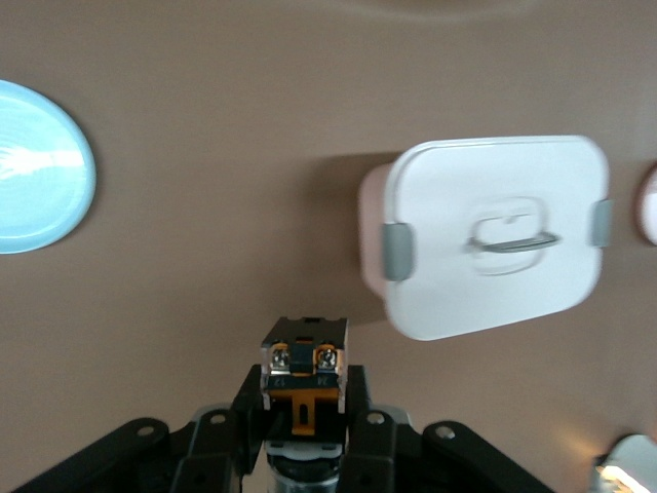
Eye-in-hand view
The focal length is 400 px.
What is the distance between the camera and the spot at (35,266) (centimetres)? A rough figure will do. approx. 47 centimetres
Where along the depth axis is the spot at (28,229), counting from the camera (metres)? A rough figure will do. approx. 0.45 metres
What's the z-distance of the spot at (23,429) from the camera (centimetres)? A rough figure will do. approx. 49 centimetres
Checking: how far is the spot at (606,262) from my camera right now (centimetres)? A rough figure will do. approx. 79 centimetres
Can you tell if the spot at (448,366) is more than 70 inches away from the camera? no
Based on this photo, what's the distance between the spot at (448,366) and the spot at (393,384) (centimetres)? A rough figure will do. approx. 11 centimetres
